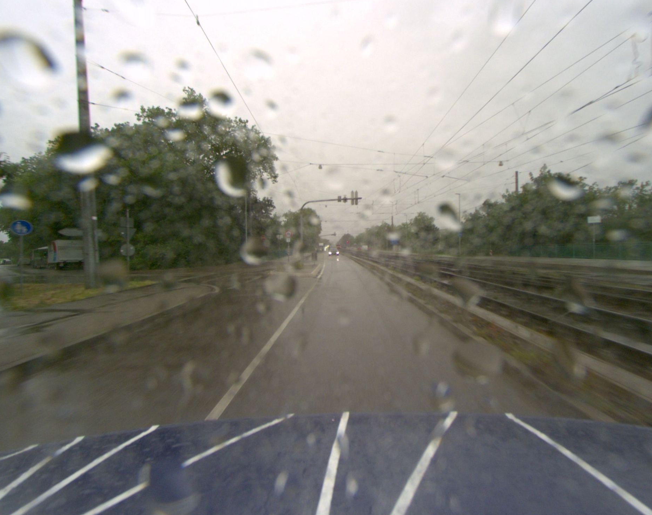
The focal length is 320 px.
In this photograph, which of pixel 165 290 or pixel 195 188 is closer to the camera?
pixel 165 290

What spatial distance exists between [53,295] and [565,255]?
4066cm

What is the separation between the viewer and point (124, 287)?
1469 centimetres

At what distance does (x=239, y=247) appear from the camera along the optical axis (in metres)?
35.4

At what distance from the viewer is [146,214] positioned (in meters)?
34.9

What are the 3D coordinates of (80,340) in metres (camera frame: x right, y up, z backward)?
(-4.41, -1.49, -6.11)

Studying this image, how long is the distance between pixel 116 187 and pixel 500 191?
47447mm

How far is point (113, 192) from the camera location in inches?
1361

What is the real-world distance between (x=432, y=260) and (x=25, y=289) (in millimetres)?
26720

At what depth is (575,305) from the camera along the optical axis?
7406 millimetres

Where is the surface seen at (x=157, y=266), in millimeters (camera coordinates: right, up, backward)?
(-17025, -914, -33707)

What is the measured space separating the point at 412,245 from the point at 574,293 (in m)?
60.5

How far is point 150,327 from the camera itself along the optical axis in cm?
742

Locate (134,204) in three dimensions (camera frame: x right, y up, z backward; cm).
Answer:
(-2080, 587, -3639)

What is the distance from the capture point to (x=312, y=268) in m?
22.9

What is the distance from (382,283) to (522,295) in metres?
5.93

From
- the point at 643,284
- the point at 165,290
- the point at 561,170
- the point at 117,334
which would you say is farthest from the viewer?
the point at 561,170

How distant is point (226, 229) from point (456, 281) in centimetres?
2634

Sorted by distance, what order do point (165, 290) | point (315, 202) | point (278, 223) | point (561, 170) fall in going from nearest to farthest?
point (165, 290) → point (315, 202) → point (561, 170) → point (278, 223)

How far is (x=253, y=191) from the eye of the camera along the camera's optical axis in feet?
135

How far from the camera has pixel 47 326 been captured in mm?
7557

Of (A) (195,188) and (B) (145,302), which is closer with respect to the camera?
(B) (145,302)

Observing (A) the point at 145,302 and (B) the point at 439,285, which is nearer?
(A) the point at 145,302
